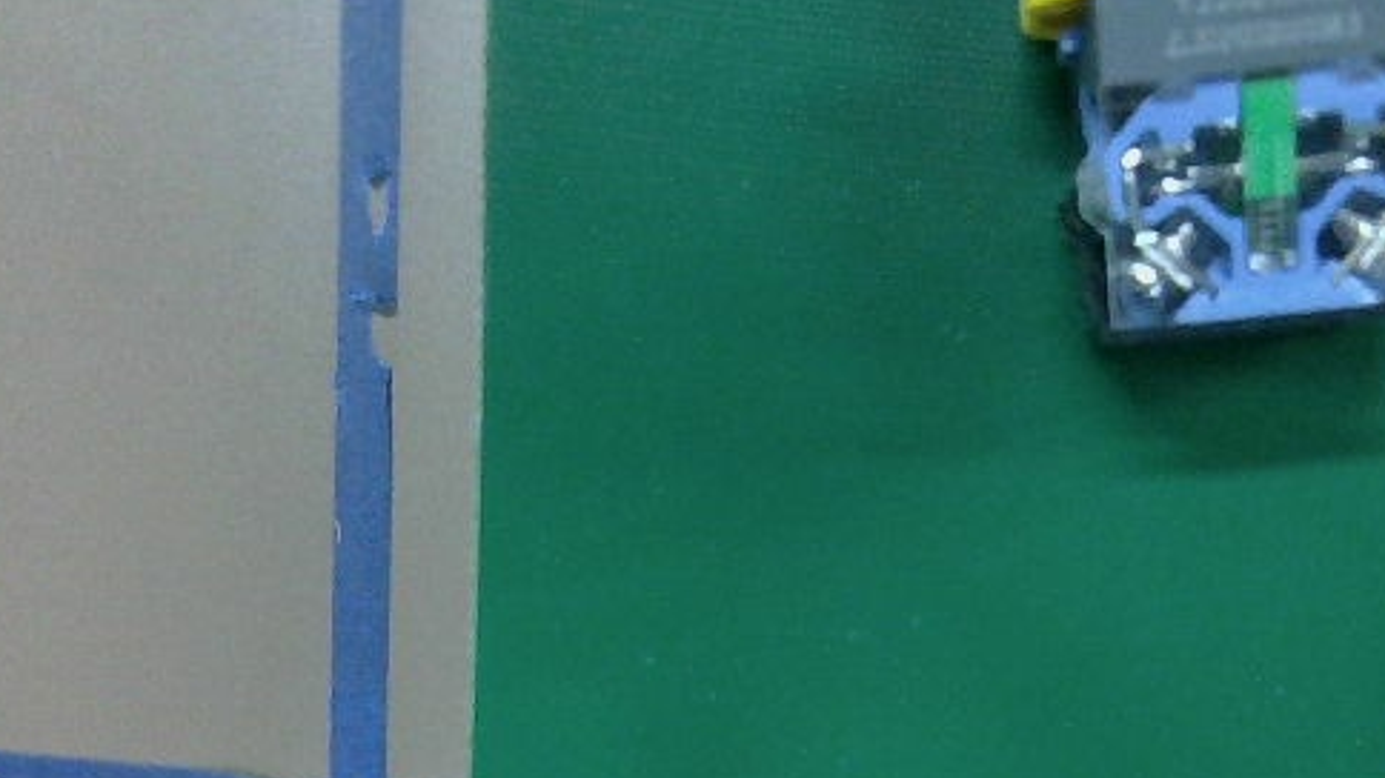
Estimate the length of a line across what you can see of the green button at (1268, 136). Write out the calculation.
Real size ≈ 1.1 cm
Edges: (1267, 81), (1271, 198)
Size in pixels = sqrt((1271 - 1267)^2 + (198 - 81)^2) = 117 px
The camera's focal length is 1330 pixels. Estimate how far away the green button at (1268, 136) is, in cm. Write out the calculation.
Distance from the camera = focal length * real size / size in pixels = 1330 * 1.1 / 117 = 12.5 cm
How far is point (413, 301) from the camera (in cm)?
22.4
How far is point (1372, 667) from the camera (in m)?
0.156
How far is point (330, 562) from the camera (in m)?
0.231
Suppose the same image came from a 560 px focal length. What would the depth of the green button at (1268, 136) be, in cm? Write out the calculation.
Distance from the camera = focal length * real size / size in pixels = 560 * 1.1 / 117 = 5.3 cm
